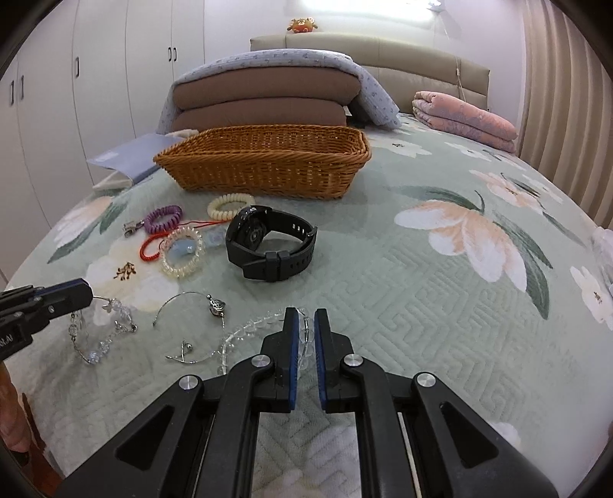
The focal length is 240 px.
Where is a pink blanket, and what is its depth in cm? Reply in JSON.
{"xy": [437, 104], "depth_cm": 89.6}
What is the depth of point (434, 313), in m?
0.151
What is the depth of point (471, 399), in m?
0.097
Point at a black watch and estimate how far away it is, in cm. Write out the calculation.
Location: (254, 222)
Edge pixels: (226, 236), (312, 253)
Apparent size = √((312 - 226)² + (253 - 236)²) = 88 px
Real size ≈ 6.6 cm
Depth = focal length · real size / apparent size = 240 · 6.6 / 88 = 18.0 cm
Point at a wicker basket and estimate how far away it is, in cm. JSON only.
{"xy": [311, 161], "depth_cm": 22.7}
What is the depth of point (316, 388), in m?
0.116
